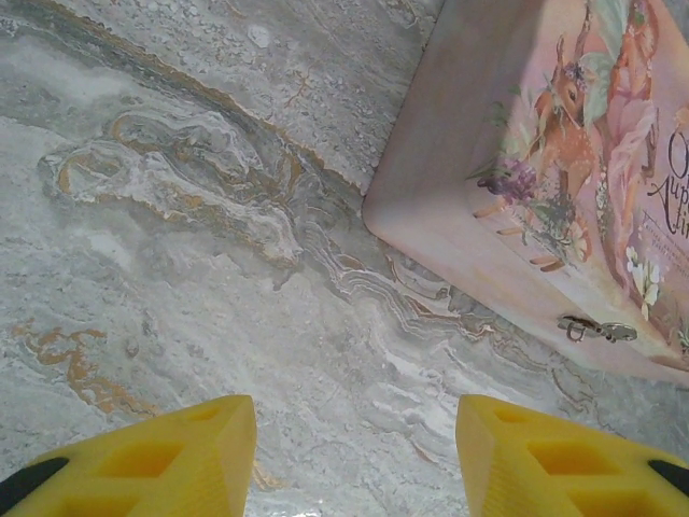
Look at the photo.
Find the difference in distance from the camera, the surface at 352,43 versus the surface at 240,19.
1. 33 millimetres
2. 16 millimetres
1.

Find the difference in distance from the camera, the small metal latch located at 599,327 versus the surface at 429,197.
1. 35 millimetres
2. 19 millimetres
1.

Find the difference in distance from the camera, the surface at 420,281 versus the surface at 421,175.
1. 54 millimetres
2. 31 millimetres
1.

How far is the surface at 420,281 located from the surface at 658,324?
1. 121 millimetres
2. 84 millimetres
1.

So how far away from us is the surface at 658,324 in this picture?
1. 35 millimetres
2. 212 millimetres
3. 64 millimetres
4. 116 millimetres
2.

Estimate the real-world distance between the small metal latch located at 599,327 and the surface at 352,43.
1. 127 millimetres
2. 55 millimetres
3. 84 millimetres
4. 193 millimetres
4.

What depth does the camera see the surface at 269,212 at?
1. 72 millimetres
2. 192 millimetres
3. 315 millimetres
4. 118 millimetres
2.

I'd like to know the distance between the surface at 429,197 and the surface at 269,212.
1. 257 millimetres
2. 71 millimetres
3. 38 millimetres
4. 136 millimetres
2.

